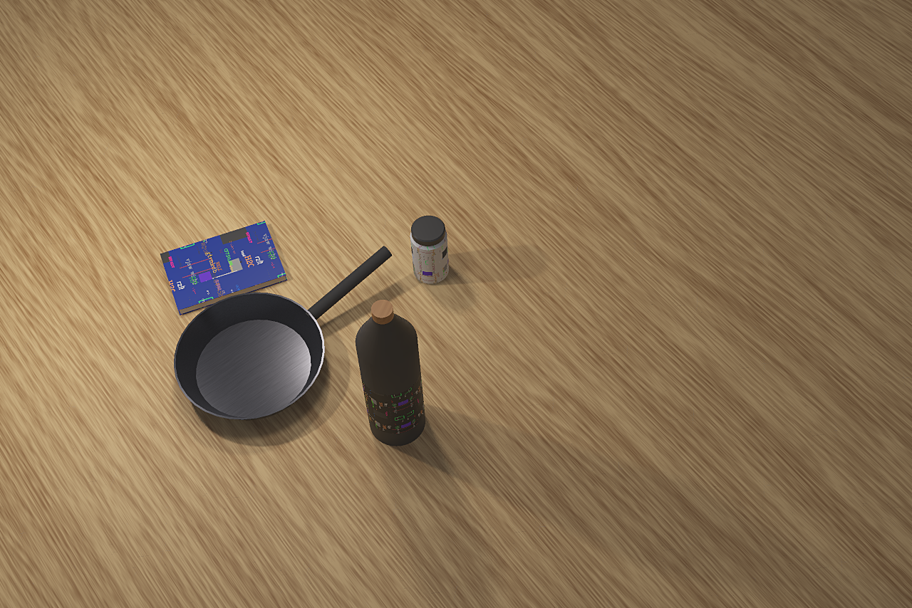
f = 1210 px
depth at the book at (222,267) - 6.8 ft
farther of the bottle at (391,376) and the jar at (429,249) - the jar
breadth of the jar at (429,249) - 0.2 ft
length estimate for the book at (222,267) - 0.6 ft
